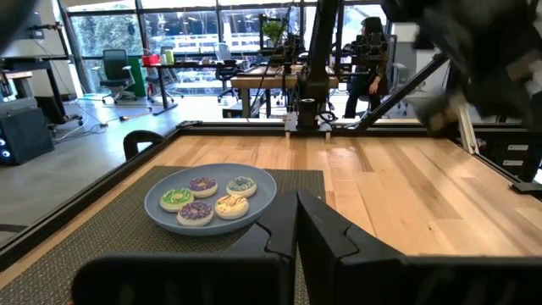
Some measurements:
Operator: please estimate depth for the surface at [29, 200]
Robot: 2.03 m
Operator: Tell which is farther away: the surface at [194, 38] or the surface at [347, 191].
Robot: the surface at [194, 38]
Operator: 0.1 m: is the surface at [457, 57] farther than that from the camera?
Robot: yes
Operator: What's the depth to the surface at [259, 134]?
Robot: 0.77 m
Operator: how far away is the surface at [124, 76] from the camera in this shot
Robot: 4.18 m
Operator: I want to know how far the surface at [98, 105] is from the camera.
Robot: 4.50 m
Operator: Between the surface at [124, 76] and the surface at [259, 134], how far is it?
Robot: 4.24 m
